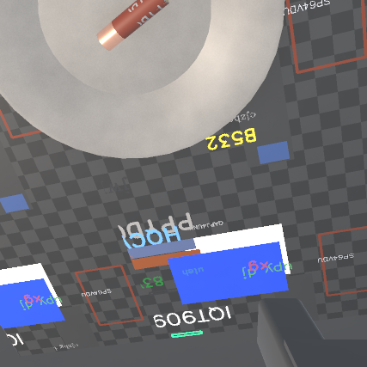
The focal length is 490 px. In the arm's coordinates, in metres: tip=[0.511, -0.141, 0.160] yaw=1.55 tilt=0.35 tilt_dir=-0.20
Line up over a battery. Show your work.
Battery: at (132, 18)
Spot straight below the gripper: (162, 55)
Gap right in the picture ≈ -0.019 m
Gap up in the picture ≈ 0.030 m
Picture right, in the arm's axes = (cos(yaw), sin(yaw)) = (cos(1.55), sin(1.55)) = (0.021, 1.000)
Picture up, in the arm's axes = (-sin(yaw), cos(yaw)) = (-1.000, 0.021)
Move = gap right × picture right + gap up × picture up = -0.019 × (0.021, 1.000) + 0.030 × (-1.000, 0.021) = (-0.030, -0.018) m
Goal = tip + move = (0.511, -0.141) + (-0.030, -0.018) = (0.481, -0.159) m
Distance to move = √((-0.030)² + (-0.018)²) = 0.035 m
Lined up already (within 0.02 m)? 0.035 ≥ 0.02, so no
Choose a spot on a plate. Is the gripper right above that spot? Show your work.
Plate: at (147, 70)
Spot straight below the gripper: (162, 55)
Gap right in the picture ≈ -0.011 m
Gap up in the picture ≈ -0.011 m
Picture right, in the arm's axes = (cos(yaw), sin(yaw)) = (cos(1.55), sin(1.55)) = (0.021, 1.000)
Picture up, in the arm's axes = (-sin(yaw), cos(yaw)) = (-1.000, 0.021)
Move = gap right × picture right + gap up × picture up = -0.011 × (0.021, 1.000) + (-0.011) × (-1.000, 0.021) = (0.011, -0.011) m
Goal = tip + move = (0.511, -0.141) + (0.011, -0.011) = (0.522, -0.152) m
Distance to move = √(0.011² + (-0.011)²) = 0.016 m
Lined up (within 0.02 m)? 0.016 < 0.02, so yes
